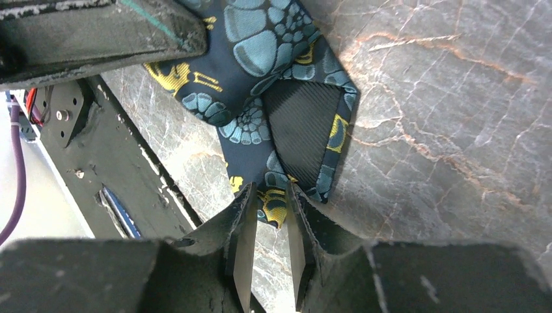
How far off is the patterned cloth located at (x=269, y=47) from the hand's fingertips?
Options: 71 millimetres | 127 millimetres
71 millimetres
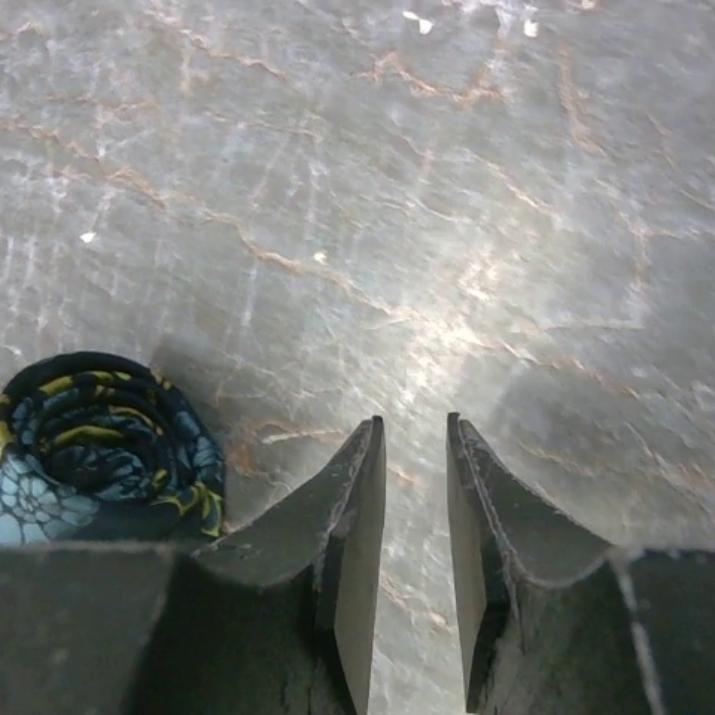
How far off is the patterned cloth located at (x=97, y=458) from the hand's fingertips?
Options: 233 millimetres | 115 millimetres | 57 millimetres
115 millimetres
